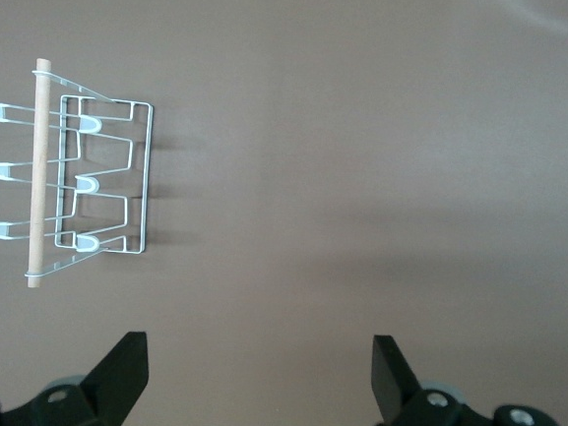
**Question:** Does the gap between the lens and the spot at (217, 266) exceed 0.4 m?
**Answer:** Yep

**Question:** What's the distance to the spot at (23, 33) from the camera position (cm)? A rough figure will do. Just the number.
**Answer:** 56

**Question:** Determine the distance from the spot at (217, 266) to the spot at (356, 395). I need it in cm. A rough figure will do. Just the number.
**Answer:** 32

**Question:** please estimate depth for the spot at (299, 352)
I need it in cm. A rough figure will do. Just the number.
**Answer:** 62

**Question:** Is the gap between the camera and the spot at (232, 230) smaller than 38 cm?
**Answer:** Nope

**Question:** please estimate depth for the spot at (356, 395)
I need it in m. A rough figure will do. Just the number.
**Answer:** 0.63

